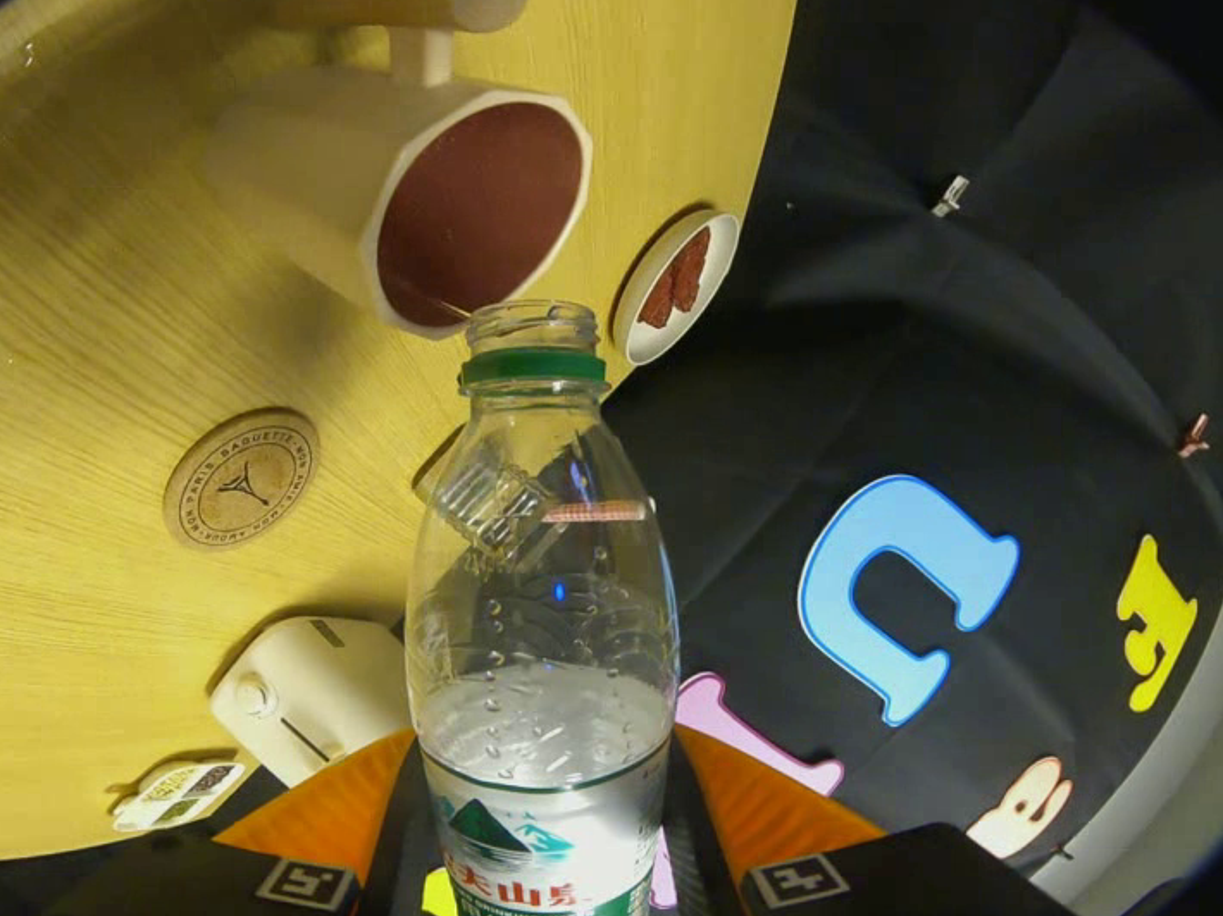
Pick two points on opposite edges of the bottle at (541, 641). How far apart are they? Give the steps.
True size: about 5.4 cm
Edge pixels: (405, 641), (676, 641)
Size in the image = 676 - 405 = 271 px
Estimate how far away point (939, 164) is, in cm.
56.2
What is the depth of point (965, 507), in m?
0.616
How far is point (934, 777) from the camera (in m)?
0.551
